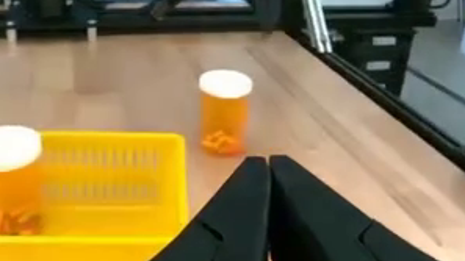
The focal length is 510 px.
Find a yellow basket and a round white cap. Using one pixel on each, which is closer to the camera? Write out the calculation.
Yellow basket: pixel (113, 172), depth: about 35.9 cm
Round white cap: pixel (226, 85), depth: about 43.1 cm
Compare the depths: 35.9 < 43.1
Answer: yellow basket
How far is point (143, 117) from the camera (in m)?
0.503
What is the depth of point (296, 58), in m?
0.699
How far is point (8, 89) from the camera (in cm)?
54.4
